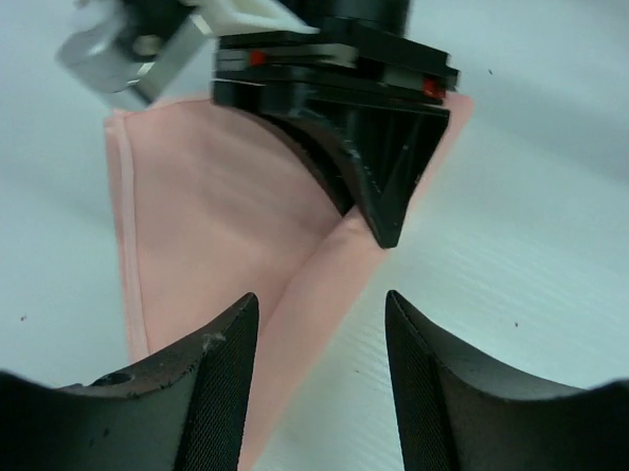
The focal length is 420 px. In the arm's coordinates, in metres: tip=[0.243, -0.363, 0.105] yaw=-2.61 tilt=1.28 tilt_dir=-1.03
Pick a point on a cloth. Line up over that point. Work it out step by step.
Cloth: at (223, 218)
Where the gripper would land: (324, 346)
Gap right in the picture: about -0.063 m
Gap up in the picture: about 0.080 m
Picture right, in the arm's axes = (cos(yaw), sin(yaw)) = (cos(-2.61), sin(-2.61)) = (-0.862, -0.507)
Picture up, in the arm's axes = (-sin(yaw), cos(yaw)) = (0.507, -0.862)
Move = gap right * picture right + gap up * picture up = -0.063 * (-0.862, -0.507) + 0.080 * (0.507, -0.862) = (0.095, -0.037) m
Target = tip + move = (0.243, -0.363) + (0.095, -0.037) = (0.338, -0.400) m
Distance to move = sqrt(0.095^2 + (-0.037)^2) = 0.102 m
Lined up before the move (within 0.02 m)? 0.102 >= 0.02, so no
